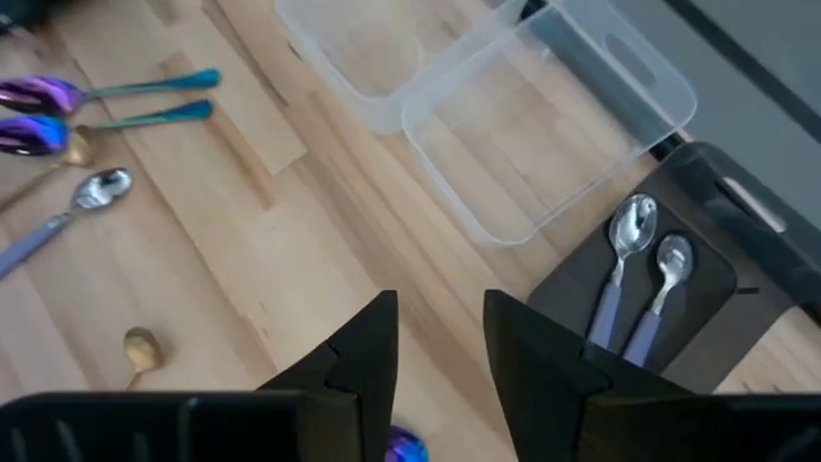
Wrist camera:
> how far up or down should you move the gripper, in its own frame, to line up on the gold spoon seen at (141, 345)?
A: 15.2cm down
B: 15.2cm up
A
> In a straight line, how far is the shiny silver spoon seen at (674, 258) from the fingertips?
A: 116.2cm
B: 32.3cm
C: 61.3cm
B
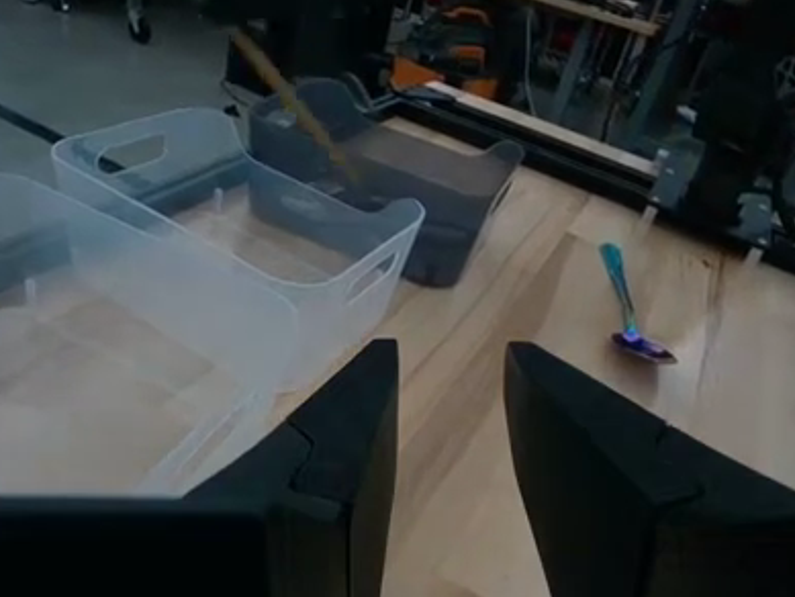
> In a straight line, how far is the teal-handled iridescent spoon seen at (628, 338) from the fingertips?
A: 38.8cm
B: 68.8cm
A
